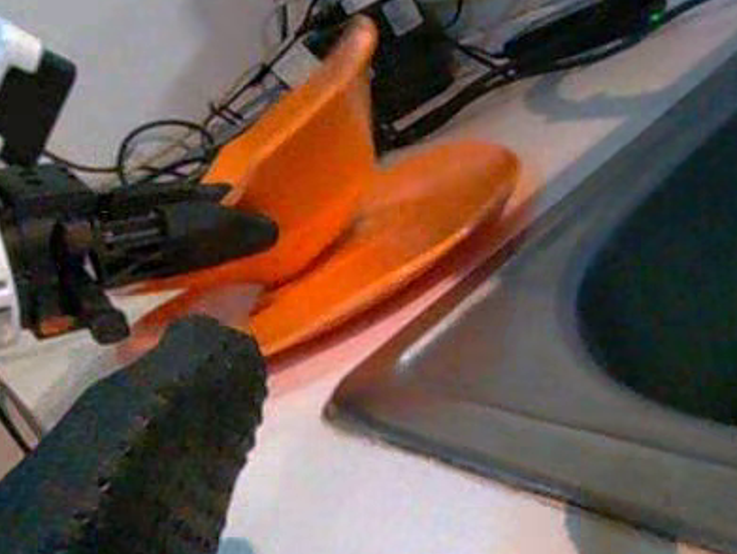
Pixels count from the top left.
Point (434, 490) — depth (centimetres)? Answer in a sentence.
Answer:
The distance between the lens and point (434, 490) is 20.0 centimetres.
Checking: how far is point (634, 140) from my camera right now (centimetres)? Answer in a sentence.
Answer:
In camera coordinates, point (634, 140) has a depth of 36.3 centimetres.
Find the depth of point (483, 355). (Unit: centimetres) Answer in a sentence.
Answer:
Point (483, 355) lies at roughly 24.7 centimetres from the camera.
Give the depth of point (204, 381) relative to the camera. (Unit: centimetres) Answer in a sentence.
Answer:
Point (204, 381) is at a depth of 8.5 centimetres.
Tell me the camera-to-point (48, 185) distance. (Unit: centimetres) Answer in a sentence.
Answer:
From where the picture was taken, point (48, 185) is about 30.0 centimetres away.
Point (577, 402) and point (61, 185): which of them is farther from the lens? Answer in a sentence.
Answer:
Comparing how far point (577, 402) and point (61, 185) are from the camera, the farther is point (61, 185).
